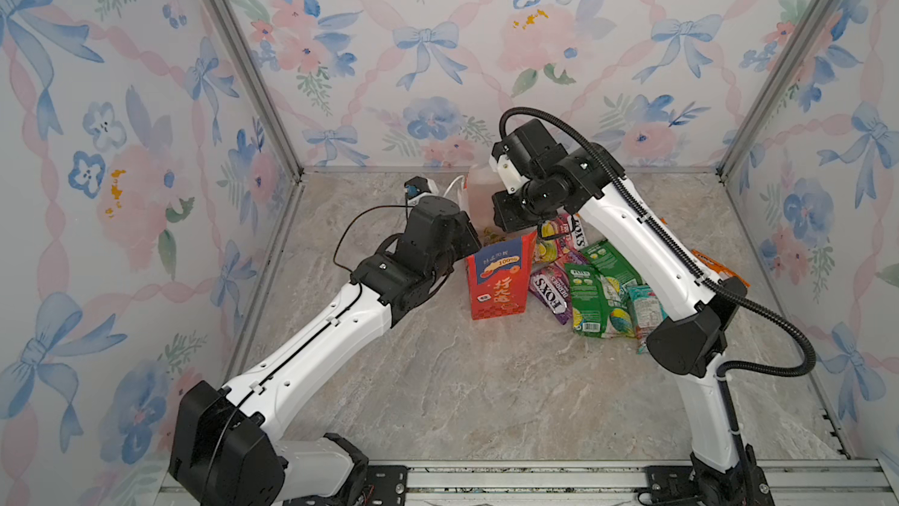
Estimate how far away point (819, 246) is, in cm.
92.9
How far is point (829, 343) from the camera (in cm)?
89.2
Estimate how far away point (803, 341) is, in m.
0.458
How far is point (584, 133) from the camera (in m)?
1.178
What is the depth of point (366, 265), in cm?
56.4
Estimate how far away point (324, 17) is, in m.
0.943
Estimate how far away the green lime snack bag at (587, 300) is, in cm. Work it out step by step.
Real size ≈ 16.3 cm
Edges: (583, 263), (591, 337)
Apparent size = √((591 - 583)² + (337 - 263)²) = 74 px
Focal length ≈ 450 px
Distance = focal length × real size / apparent size = 450 × 16.3 / 74 = 99.1 cm
